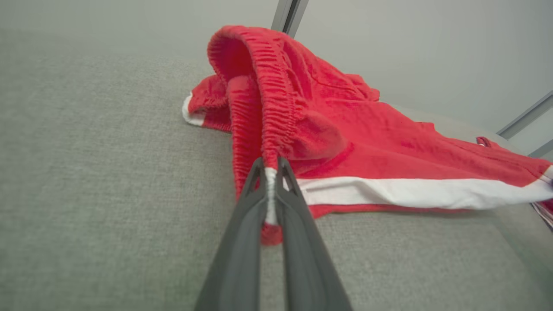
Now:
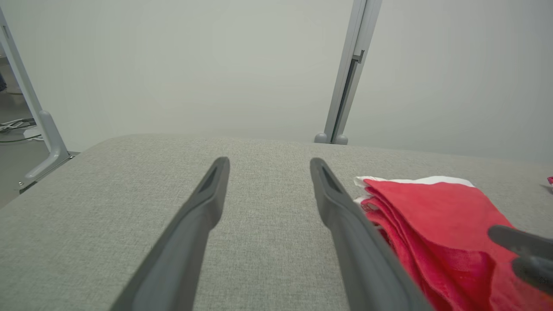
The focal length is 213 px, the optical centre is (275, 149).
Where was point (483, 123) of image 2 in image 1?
[421, 76]
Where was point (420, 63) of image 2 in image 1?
out of view
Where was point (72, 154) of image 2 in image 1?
out of view
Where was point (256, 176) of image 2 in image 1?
[114, 104]
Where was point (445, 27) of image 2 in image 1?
out of view
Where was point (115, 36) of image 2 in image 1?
out of view
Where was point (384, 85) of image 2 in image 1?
[336, 12]
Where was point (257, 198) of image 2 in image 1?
[100, 142]
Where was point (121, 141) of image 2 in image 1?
out of view
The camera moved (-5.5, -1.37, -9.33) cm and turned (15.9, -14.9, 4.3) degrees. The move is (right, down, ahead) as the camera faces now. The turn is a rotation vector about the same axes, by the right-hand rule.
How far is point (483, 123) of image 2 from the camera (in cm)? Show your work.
Same point in image 1: (421, 76)
Lens distortion: too large to triangulate
Depth ~ 66.5 cm
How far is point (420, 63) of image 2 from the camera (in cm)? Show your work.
Same point in image 1: out of view, so can't triangulate
Depth ~ 58.4 cm
